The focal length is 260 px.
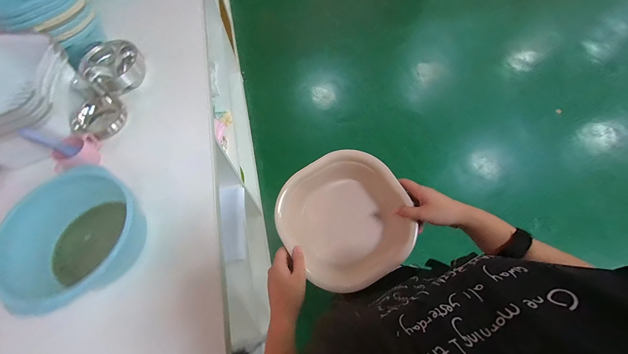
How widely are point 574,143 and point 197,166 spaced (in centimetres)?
246.6

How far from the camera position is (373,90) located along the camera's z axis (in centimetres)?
220.6

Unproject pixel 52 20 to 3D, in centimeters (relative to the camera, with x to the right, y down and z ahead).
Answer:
(-80.7, -48.1, 81.5)

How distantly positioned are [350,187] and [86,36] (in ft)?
3.42

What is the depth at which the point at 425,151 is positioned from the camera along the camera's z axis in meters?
2.04

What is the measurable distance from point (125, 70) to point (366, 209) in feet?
2.92

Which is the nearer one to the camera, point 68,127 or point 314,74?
point 68,127

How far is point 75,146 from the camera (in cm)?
67.8

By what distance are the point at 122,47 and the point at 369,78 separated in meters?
1.86

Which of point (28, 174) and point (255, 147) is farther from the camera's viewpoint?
point (255, 147)

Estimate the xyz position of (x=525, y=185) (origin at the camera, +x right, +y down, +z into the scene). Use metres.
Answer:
(1.564, 0.061, 1.955)

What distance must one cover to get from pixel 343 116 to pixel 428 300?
203.5 cm

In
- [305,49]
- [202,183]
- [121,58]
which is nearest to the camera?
[121,58]

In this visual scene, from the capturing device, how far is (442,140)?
2033mm

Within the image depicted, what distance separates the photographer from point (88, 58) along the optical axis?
840mm

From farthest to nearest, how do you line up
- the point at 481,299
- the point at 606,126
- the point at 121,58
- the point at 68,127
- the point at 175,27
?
the point at 606,126 > the point at 175,27 > the point at 121,58 > the point at 68,127 > the point at 481,299

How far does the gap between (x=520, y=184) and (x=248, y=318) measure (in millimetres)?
2085

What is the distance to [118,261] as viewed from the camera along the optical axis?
0.67 meters

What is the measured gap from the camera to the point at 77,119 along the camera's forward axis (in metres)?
0.77

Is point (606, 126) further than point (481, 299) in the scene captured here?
Yes

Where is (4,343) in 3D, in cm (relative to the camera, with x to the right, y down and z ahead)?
(-65.2, 35.0, 55.6)

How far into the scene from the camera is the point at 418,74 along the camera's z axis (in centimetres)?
219.8

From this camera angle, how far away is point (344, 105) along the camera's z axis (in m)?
2.21
